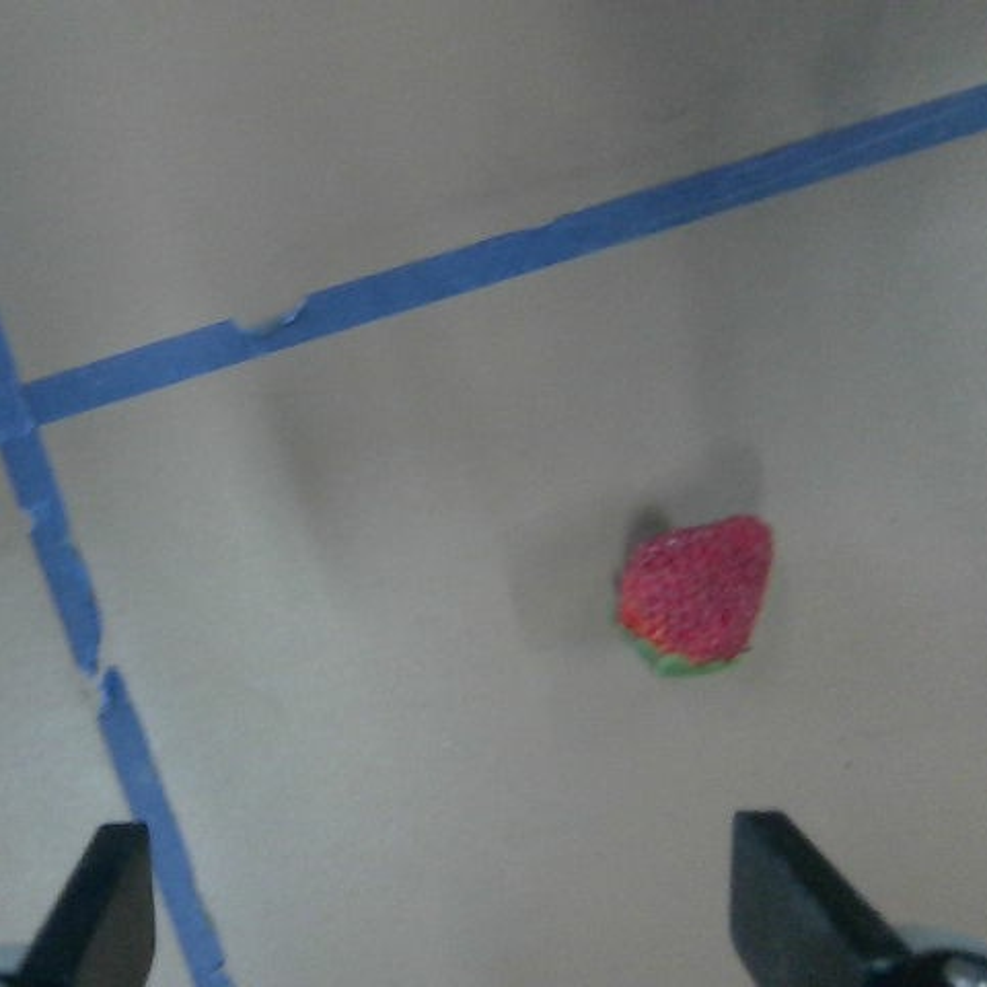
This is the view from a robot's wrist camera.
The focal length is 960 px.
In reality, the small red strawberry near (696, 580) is 30 millimetres wide.
